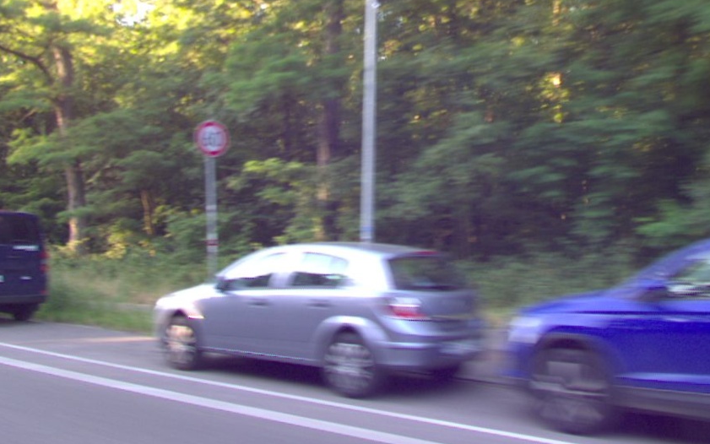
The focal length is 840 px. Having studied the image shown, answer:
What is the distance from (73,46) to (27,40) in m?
1.60

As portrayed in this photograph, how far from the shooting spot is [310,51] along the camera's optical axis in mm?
18637

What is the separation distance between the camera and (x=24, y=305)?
1498 cm

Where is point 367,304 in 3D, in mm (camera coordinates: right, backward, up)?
(123, -7924, -749)

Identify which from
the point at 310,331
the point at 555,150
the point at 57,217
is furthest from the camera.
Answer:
the point at 57,217

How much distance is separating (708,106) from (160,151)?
15819 millimetres

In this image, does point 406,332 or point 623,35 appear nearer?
point 406,332

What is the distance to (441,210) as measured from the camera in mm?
19104

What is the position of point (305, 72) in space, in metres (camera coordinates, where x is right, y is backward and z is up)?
(-1.02, -17.46, 3.01)

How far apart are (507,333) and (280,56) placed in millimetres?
11393

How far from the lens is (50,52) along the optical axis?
2617 centimetres

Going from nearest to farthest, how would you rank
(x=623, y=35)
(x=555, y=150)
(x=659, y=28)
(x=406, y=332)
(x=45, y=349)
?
(x=406, y=332) → (x=45, y=349) → (x=659, y=28) → (x=555, y=150) → (x=623, y=35)

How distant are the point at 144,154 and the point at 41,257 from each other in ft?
41.3

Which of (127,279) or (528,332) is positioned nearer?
(528,332)

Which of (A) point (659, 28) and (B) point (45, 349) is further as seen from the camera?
(A) point (659, 28)

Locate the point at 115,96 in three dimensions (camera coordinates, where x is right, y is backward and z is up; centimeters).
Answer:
(-842, -2984, 428)

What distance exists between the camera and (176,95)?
25.6m

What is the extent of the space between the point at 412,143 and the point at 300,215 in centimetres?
397

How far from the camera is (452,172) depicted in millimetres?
15671

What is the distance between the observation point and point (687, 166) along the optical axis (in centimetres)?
1584

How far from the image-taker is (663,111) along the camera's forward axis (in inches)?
568

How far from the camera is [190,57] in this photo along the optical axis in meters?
27.8

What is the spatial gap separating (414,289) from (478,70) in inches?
368
